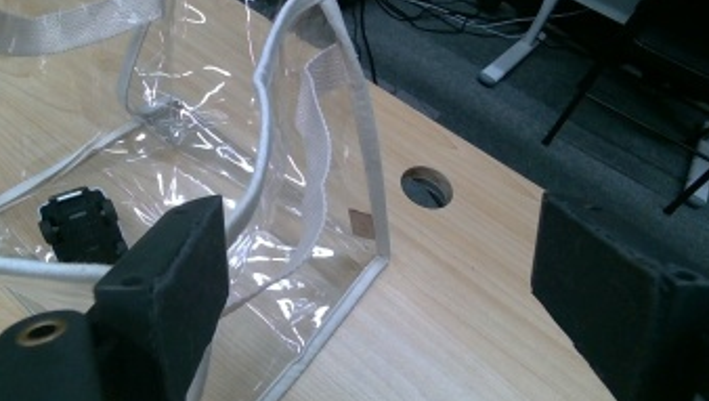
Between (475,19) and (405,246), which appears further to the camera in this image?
(475,19)

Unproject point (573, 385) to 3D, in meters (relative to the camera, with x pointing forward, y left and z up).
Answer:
(0.334, -0.157, -0.133)

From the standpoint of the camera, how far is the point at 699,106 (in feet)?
5.677

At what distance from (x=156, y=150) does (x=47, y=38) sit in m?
0.124

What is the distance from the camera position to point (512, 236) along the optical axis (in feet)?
1.328

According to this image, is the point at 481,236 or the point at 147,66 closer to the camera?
the point at 147,66

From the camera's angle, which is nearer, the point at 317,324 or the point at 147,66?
the point at 317,324

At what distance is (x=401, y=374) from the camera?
0.312 meters

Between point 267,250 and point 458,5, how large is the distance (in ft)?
6.040

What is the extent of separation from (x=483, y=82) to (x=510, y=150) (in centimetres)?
31.3

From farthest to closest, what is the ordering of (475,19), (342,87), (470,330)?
1. (475,19)
2. (470,330)
3. (342,87)

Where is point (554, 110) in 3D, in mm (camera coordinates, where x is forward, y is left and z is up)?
(1598, -697, 315)

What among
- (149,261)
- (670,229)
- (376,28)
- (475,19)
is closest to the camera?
(149,261)

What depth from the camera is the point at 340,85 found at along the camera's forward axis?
25.4 centimetres

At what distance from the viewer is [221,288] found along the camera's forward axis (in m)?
0.090

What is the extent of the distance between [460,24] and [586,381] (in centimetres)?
171.5

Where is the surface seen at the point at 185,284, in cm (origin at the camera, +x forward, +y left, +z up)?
(7.3, 2.7, -1.4)

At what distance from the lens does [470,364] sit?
326mm

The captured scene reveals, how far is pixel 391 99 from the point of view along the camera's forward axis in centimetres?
48.1

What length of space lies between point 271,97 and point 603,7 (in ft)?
5.755

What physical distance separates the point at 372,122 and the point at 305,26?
6.6 cm

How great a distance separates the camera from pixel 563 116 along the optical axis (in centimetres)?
142.1

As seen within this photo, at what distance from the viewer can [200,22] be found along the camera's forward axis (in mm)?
495
